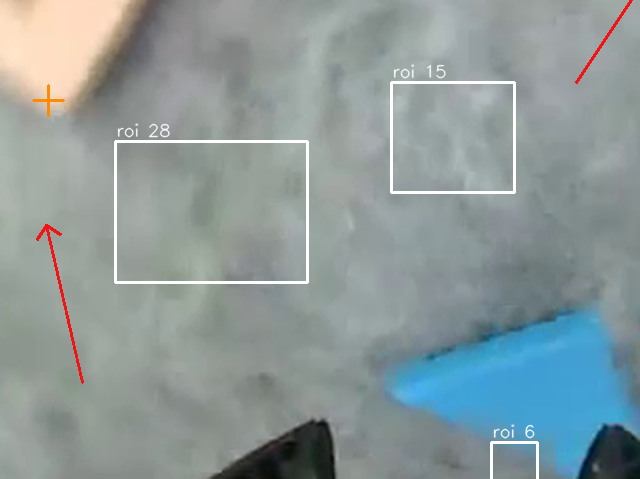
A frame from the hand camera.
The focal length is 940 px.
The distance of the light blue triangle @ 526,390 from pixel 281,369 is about four centimetres.
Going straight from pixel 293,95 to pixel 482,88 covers three centimetres.
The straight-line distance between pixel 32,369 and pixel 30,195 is three centimetres.
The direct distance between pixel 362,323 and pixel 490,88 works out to four centimetres.
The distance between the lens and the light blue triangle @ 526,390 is fourteen centimetres.
